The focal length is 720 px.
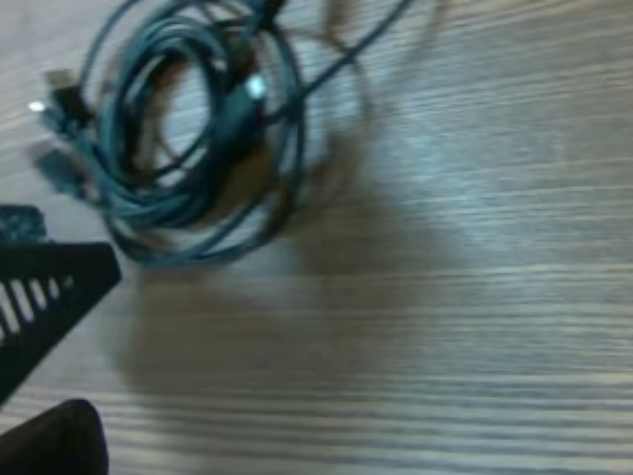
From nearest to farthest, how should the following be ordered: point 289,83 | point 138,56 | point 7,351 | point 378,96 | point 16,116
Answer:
point 7,351
point 378,96
point 289,83
point 138,56
point 16,116

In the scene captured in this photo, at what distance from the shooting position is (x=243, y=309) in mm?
304

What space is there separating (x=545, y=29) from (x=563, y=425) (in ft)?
0.422

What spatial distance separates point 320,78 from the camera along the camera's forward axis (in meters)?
0.285

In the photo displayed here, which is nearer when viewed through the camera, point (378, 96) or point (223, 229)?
point (378, 96)

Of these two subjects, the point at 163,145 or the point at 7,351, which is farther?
the point at 163,145

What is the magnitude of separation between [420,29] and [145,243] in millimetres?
159

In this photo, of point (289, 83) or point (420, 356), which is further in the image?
point (289, 83)

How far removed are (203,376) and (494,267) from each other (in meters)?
0.138

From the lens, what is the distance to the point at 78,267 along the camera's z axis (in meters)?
0.254

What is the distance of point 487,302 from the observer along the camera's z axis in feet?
0.782

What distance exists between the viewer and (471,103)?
24.4cm

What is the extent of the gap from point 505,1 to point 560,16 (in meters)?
0.022

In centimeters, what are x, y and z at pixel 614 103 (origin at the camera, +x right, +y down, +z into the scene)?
(9.4, -4.2, 21.3)

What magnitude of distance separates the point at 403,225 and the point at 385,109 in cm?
4.4

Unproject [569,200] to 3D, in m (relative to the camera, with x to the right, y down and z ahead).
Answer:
(0.081, -0.011, 0.221)

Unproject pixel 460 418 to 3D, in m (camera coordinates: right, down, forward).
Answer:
(0.049, 0.061, 0.243)

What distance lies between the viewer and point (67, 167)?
35.5 centimetres

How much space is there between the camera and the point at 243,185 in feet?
1.008

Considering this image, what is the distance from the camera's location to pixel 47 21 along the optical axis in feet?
1.296

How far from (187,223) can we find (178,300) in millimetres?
33

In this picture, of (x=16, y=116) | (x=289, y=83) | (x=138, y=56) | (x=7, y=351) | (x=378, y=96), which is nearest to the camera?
(x=7, y=351)

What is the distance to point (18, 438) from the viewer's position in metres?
0.088
